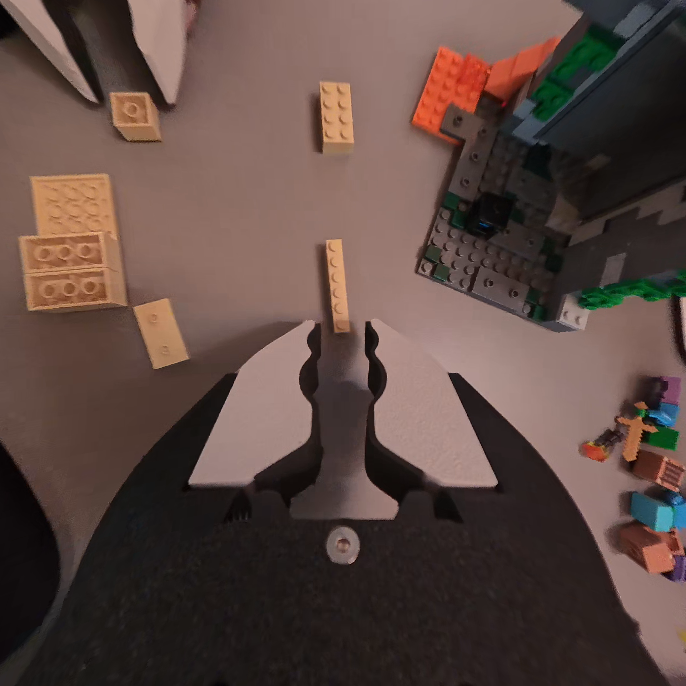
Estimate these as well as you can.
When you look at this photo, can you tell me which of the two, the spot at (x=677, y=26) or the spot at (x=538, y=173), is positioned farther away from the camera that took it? spot at (x=538, y=173)
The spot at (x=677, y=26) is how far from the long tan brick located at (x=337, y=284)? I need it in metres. 0.160
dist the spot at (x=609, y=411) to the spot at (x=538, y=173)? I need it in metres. 0.151
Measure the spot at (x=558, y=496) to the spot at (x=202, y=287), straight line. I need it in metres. 0.160
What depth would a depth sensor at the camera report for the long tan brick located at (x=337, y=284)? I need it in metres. 0.149
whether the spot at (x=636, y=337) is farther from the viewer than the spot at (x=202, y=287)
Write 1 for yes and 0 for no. 1
